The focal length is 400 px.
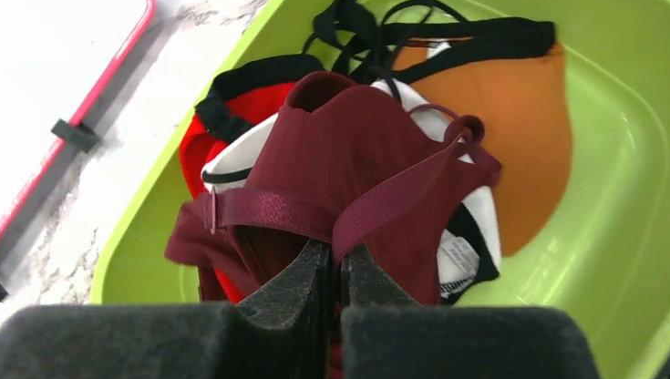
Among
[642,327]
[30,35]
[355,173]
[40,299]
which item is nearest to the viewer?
[355,173]

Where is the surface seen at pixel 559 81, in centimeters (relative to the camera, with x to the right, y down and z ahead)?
(15.3, -7.4, 26.0)

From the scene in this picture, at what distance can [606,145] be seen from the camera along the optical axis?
0.850ft

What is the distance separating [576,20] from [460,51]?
0.238 ft

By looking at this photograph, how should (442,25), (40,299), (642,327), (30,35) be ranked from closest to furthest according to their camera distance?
1. (642,327)
2. (442,25)
3. (30,35)
4. (40,299)

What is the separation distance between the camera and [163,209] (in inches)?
10.46

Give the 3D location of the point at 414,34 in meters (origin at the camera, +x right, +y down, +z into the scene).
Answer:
(0.059, -0.115, 0.289)

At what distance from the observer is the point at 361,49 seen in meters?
0.295

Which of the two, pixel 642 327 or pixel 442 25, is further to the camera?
pixel 442 25

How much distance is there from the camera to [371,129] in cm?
15.8

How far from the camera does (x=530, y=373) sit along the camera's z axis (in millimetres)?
30

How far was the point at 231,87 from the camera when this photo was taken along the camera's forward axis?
245 mm

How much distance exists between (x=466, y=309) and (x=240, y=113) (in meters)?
0.238

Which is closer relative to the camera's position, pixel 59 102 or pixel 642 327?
pixel 642 327

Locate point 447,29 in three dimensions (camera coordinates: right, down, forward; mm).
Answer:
(81, -116, 280)

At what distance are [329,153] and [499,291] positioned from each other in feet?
0.618

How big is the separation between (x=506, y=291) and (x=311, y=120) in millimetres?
198

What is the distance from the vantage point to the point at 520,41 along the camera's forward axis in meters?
0.256

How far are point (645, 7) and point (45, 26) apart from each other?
41.5 cm

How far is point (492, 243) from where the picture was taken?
22.5 cm

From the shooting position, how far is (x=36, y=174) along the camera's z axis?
0.331 m

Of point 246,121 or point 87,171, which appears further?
point 87,171

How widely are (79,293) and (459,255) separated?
0.315 meters
